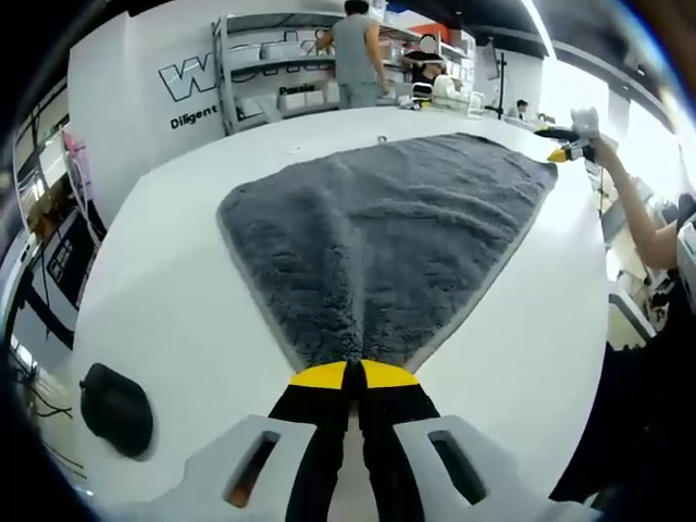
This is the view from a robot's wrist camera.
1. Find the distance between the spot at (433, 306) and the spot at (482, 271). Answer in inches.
2.4in
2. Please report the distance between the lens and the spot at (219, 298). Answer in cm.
16.1cm
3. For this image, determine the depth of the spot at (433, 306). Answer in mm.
147mm
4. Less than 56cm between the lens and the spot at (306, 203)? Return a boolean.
true
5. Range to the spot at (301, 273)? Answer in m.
0.171m
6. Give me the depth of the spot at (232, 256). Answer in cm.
19.8cm
